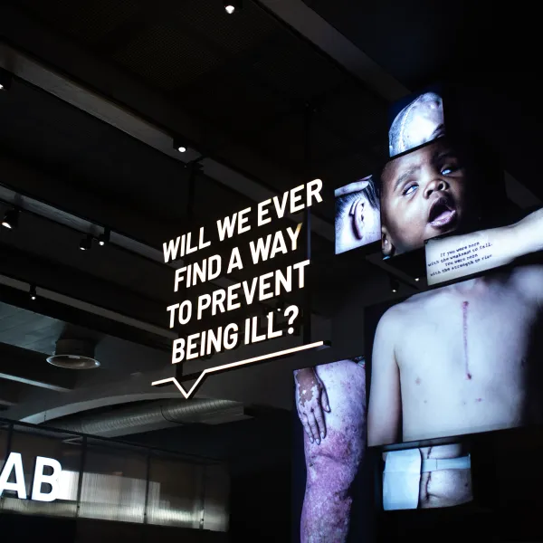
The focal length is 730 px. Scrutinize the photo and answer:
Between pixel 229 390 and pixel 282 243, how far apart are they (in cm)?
596

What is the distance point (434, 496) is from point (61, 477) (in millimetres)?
5789

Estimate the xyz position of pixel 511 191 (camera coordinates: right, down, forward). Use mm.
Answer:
(2216, -739, 6730)

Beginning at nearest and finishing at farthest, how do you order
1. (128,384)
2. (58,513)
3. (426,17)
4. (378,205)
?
(426,17), (378,205), (58,513), (128,384)

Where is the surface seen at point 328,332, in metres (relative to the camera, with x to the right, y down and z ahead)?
(0.78, 0.84, 10.04)

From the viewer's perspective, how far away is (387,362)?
5617mm

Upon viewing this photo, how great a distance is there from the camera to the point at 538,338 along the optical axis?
4.87 metres

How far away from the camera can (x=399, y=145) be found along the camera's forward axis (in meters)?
6.04

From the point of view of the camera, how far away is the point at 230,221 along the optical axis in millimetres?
5957

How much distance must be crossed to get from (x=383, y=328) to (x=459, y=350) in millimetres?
724

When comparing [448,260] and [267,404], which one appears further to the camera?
[267,404]

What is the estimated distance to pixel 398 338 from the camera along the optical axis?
18.3ft

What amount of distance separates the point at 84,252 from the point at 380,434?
4.87 m

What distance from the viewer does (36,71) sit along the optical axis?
5820 millimetres

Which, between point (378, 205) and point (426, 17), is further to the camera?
point (378, 205)

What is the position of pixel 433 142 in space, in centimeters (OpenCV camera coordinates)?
(127, -101, 572)

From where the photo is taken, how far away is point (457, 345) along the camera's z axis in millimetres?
5199

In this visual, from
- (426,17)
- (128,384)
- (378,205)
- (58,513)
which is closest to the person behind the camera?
(426,17)

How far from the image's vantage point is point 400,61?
5578 millimetres

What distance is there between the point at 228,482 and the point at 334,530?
15.4ft

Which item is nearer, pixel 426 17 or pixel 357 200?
pixel 426 17

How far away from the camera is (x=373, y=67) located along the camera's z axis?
5.86 metres

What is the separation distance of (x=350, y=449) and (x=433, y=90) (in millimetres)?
3682
